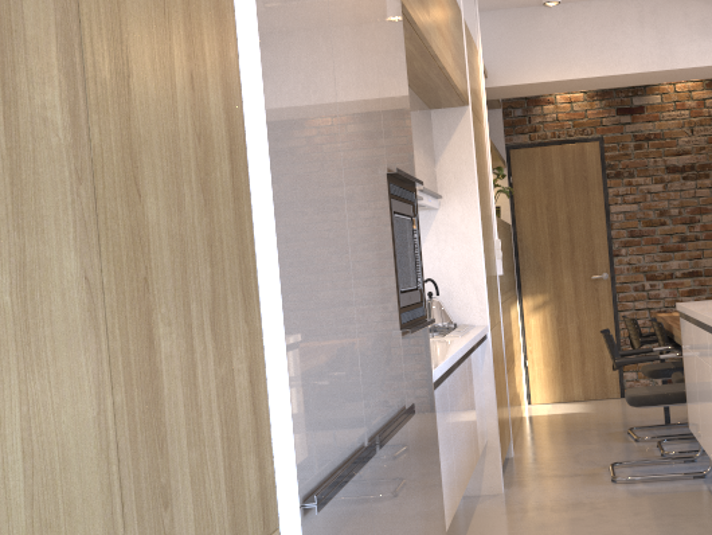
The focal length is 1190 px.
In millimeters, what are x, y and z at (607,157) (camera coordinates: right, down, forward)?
(2042, -890, 9532)

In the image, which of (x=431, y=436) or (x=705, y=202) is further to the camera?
(x=705, y=202)

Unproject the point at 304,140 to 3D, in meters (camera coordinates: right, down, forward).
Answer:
(-0.09, -0.22, 2.07)

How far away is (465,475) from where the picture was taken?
478 cm

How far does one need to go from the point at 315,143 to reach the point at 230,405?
0.77 meters

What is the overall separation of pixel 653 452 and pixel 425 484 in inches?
156

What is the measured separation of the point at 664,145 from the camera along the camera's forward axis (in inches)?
372

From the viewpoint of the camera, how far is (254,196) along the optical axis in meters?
1.71

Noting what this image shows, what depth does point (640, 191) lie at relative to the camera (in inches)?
374

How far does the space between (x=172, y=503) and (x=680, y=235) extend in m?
8.65

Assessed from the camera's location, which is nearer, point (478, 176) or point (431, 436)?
point (431, 436)

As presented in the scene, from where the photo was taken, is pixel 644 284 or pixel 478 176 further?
pixel 644 284

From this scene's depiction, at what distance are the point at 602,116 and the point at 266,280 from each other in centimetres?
818

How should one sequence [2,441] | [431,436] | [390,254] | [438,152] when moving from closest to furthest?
[2,441]
[390,254]
[431,436]
[438,152]

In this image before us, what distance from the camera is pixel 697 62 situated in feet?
25.3

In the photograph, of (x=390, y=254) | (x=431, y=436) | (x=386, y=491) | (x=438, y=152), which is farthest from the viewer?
(x=438, y=152)

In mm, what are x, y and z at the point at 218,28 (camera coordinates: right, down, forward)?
(-181, -316, 1605)

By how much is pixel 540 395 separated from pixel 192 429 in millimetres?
8494

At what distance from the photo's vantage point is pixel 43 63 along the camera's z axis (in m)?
1.06

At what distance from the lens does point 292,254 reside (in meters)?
1.91

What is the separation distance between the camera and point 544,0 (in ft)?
22.9

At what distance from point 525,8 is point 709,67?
1.29 meters

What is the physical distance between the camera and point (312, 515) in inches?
74.4
